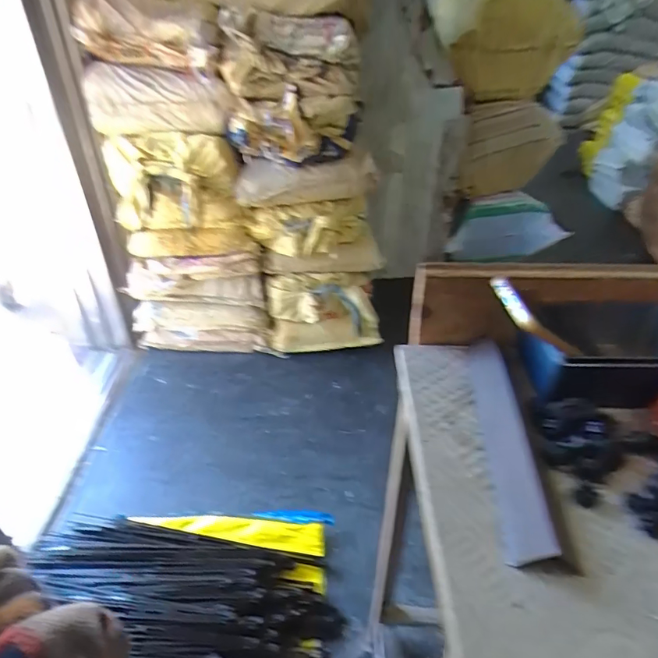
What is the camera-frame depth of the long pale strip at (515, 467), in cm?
41.6
